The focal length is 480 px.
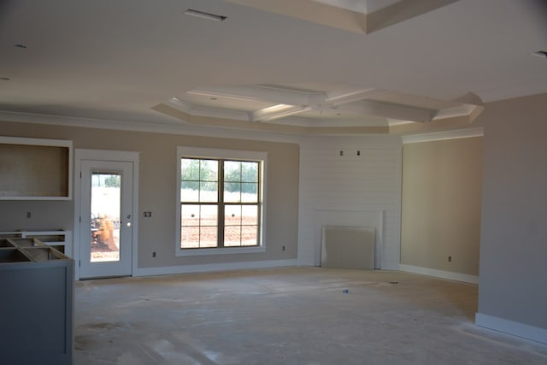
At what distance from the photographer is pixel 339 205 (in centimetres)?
930

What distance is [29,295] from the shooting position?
138 inches

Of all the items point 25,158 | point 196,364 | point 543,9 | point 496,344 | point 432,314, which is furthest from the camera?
point 25,158

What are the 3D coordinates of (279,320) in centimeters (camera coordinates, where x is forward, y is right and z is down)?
(544, 7, 157)

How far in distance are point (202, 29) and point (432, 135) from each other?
20.7 feet

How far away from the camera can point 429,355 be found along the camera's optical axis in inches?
173

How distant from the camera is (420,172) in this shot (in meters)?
8.87

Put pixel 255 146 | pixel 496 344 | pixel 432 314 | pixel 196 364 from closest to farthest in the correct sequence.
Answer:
1. pixel 196 364
2. pixel 496 344
3. pixel 432 314
4. pixel 255 146

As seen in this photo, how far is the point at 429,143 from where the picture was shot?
28.6ft

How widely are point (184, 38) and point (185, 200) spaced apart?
5.15 meters

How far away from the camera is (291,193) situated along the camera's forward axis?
9258 mm

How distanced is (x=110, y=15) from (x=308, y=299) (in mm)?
4624

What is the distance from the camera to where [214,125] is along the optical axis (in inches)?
315

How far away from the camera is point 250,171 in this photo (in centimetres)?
898

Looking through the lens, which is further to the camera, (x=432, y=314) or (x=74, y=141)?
(x=74, y=141)

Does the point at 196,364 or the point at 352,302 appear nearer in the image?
the point at 196,364

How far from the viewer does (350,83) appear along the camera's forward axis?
4766 millimetres

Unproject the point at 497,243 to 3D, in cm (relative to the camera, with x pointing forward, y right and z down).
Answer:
(521, 245, 66)

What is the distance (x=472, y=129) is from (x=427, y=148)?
3.58 feet

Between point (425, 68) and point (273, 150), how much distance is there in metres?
5.01

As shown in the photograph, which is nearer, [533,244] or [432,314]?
[533,244]

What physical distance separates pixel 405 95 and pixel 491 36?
10.4 ft

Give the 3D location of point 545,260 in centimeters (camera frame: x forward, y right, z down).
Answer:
(478, 273, 78)
